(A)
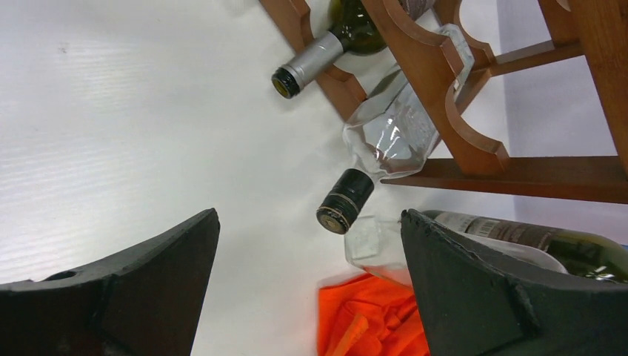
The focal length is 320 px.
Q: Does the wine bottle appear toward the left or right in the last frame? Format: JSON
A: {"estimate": "right"}
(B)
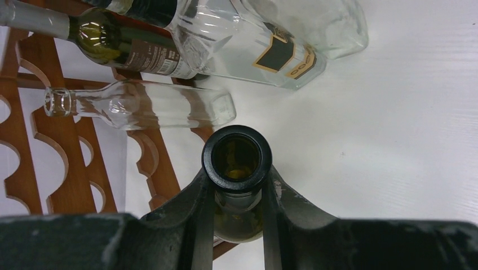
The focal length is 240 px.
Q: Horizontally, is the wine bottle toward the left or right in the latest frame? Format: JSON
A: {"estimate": "left"}
